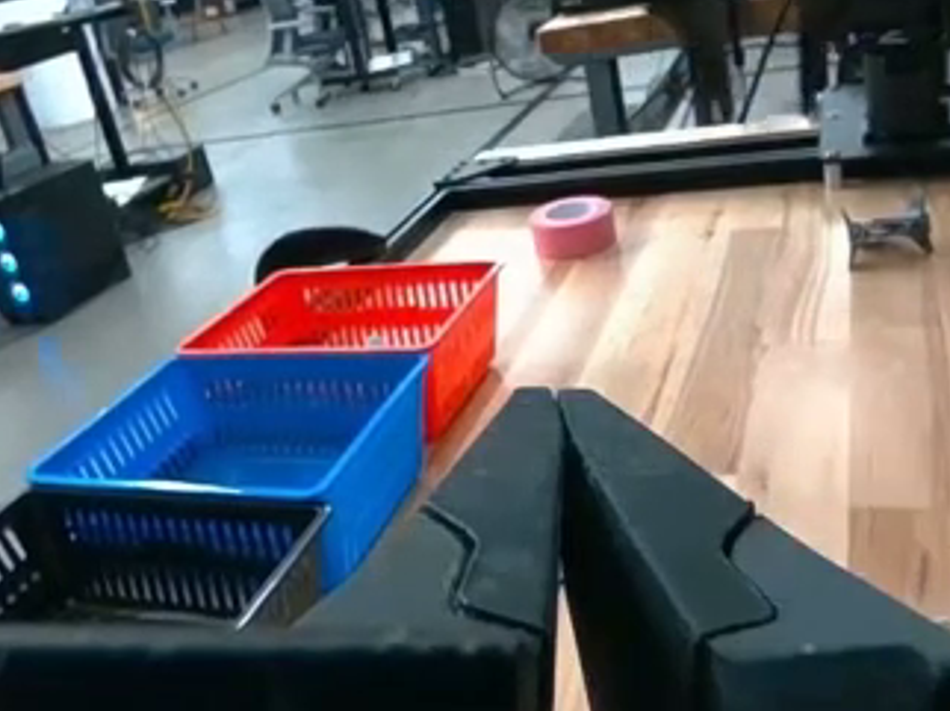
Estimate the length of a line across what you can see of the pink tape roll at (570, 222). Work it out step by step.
Actual size ≈ 5.8 cm
Opposite edges: (532, 228), (615, 228)
Size in pixels = 615 − 532 = 83 px
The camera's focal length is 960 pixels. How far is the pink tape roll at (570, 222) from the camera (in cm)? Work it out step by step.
Depth = focal length × actual size / size in pixels = 960 × 5.8 / 83 = 67.1 cm
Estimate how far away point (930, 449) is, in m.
0.391
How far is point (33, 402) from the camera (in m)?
2.811
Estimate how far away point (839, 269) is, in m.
0.566
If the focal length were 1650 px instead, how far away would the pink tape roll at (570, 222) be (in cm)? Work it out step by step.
Depth = focal length × actual size / size in pixels = 1650 × 5.8 / 83 = 115.3 cm
